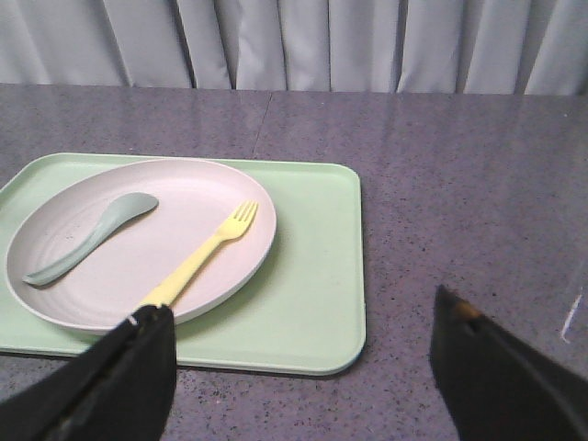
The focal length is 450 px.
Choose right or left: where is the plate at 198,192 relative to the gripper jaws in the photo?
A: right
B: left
B
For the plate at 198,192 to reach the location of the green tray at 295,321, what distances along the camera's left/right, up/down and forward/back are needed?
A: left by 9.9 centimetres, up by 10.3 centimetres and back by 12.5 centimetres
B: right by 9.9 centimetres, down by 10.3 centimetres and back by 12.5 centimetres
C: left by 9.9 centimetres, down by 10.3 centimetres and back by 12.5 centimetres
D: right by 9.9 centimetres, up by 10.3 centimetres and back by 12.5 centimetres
B
